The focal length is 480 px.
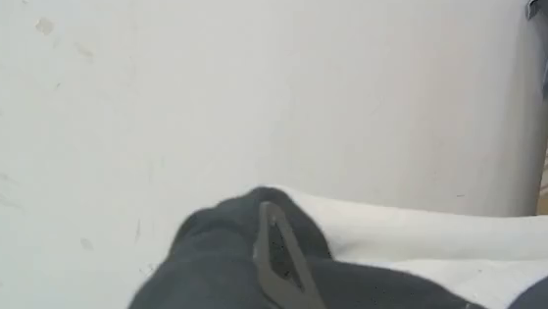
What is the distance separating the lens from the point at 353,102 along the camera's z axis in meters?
0.753

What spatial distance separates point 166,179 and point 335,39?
12.75 inches

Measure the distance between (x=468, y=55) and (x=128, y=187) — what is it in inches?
26.67

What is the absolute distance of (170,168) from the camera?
0.584 meters

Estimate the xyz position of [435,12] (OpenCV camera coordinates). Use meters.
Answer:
(0.278, -0.245, 0.838)

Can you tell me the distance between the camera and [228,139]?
2.055 ft

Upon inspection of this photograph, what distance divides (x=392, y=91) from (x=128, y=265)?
1.618 feet

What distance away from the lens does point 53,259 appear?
0.520 m

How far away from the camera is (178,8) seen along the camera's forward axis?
563 mm

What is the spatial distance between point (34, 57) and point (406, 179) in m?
0.618

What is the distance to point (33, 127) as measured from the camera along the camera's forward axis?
19.19 inches

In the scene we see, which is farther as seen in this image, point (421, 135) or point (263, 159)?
point (421, 135)

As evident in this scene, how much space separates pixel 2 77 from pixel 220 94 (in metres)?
0.245

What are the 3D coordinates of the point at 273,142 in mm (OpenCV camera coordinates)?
(-3, -15, 671)

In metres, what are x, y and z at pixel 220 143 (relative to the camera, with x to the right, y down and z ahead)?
(-0.070, -0.013, 0.620)

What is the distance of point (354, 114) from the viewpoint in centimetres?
75.7

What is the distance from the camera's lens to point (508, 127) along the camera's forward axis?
1.037 metres

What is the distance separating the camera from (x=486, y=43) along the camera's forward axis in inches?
37.05

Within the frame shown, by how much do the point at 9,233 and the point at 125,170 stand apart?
135mm

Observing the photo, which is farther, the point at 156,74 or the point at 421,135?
the point at 421,135
